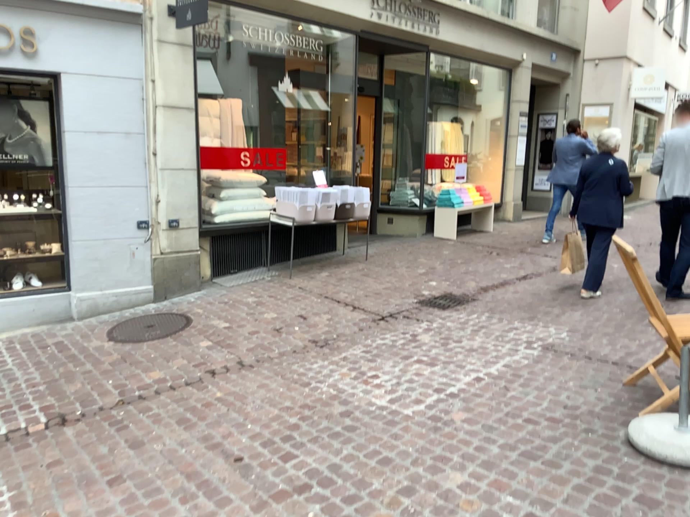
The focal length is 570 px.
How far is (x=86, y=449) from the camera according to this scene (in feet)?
9.90

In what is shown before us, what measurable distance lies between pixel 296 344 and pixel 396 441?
1751 mm

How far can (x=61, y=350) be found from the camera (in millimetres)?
4680

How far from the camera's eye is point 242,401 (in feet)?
11.4

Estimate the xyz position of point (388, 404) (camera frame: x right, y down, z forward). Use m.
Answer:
(0.28, 0.84, 3.29)

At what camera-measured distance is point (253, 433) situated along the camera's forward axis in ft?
9.99

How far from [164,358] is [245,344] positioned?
0.62m

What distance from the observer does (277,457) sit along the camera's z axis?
277 cm

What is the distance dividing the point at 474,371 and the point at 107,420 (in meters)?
2.27

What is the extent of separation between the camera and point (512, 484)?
239cm

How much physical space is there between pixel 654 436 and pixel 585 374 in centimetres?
94

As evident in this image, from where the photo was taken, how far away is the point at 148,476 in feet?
8.84

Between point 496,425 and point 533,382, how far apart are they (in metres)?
0.63

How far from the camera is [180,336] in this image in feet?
15.9

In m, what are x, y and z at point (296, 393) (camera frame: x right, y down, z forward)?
(-0.27, 0.84, 3.54)

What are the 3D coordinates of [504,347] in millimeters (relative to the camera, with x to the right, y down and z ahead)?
(1184, 638, 4074)

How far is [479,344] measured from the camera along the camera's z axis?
4.17 meters
